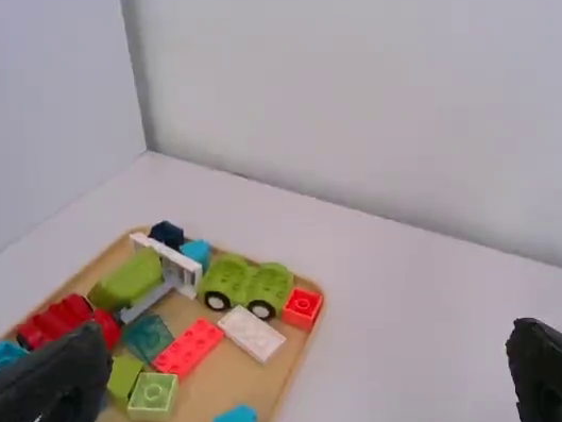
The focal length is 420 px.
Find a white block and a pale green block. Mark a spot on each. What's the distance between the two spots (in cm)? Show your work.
White block: at (252, 334), depth ≈ 40.5 cm
Pale green block: at (153, 398), depth ≈ 34.3 cm
Difference in the image plane ≈ 8.1 cm
Depth difference = 40.5 - 34.3 = 6.2 cm
Straight-line distance = √(difference in the image plane² + depth difference²) = √(8.1² + 6.2²) = 10.2 cm
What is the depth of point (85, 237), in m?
0.523
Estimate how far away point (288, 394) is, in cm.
37.5
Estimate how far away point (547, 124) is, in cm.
48.1
